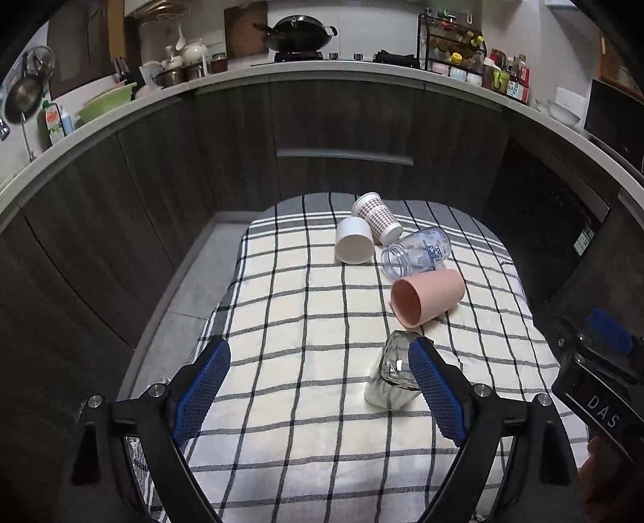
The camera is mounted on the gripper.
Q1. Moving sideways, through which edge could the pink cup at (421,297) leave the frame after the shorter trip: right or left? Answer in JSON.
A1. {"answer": "right"}

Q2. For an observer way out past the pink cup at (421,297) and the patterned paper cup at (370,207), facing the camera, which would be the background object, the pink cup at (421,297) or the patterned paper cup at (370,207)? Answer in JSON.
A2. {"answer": "the pink cup"}

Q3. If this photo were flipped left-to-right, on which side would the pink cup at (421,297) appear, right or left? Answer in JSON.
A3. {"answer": "left"}

